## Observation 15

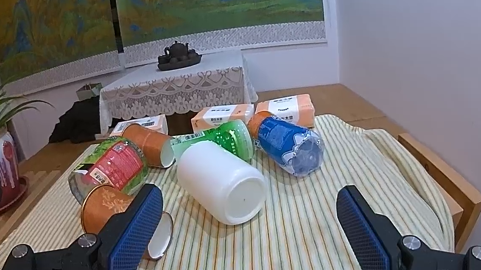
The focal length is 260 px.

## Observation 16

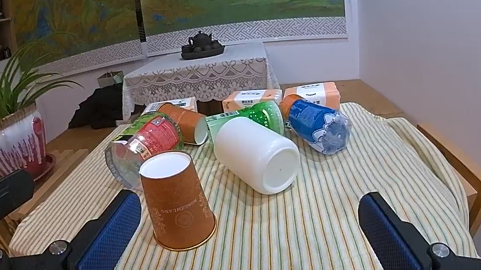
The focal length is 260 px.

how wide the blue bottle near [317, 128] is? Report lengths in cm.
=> About 5.8 cm across.
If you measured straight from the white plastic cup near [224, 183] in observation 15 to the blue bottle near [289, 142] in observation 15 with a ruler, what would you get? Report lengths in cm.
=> I get 12.0 cm.
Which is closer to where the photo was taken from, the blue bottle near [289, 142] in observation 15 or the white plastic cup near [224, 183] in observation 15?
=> The nearer one is the white plastic cup.
